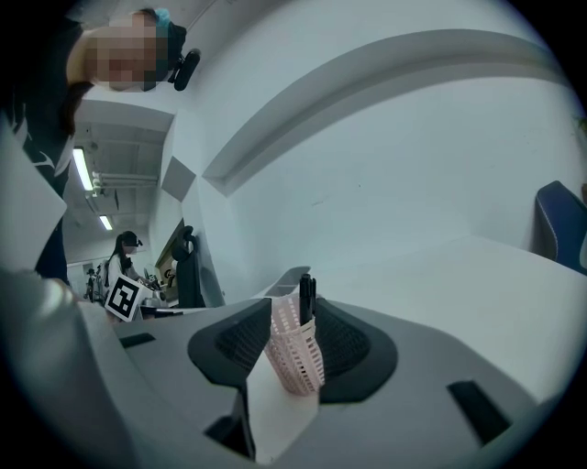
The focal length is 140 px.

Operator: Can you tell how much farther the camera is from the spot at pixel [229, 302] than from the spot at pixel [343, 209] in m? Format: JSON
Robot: {"result_m": 0.191}
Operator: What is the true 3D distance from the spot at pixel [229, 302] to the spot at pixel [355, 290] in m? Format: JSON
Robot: {"result_m": 0.707}
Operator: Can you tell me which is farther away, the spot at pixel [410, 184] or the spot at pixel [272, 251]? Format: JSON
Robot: {"result": "spot at pixel [272, 251]"}
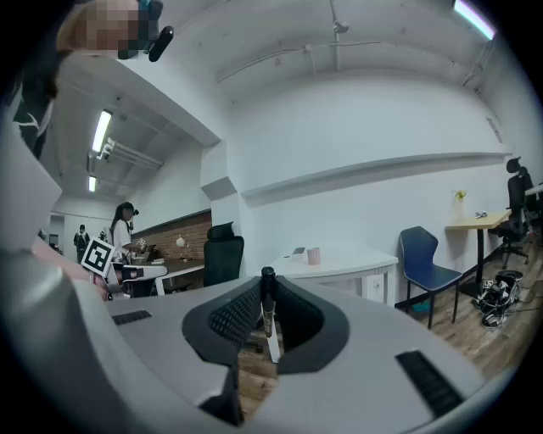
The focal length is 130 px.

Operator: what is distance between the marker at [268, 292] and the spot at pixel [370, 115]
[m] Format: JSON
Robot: {"result_m": 1.854}
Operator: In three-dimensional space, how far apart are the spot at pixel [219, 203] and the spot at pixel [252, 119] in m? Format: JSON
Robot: {"result_m": 1.210}
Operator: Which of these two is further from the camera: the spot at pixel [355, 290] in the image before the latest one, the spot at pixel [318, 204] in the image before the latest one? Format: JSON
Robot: {"result": "spot at pixel [318, 204] in the image before the latest one"}
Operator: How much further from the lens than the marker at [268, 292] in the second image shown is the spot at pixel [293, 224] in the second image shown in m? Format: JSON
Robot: {"result_m": 1.222}
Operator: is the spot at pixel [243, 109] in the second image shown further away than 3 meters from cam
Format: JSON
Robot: {"result": false}
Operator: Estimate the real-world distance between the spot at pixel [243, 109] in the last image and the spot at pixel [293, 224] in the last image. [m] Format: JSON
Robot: {"result_m": 1.836}
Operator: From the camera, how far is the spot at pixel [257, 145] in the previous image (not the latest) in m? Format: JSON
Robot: {"result_m": 0.703}
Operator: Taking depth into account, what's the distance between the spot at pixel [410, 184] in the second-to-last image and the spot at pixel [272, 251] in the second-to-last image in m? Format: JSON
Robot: {"result_m": 0.675}
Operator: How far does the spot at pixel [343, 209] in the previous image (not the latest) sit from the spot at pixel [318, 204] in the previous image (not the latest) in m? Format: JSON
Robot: {"result_m": 0.106}
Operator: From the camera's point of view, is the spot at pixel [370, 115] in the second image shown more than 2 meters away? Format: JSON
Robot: {"result": false}
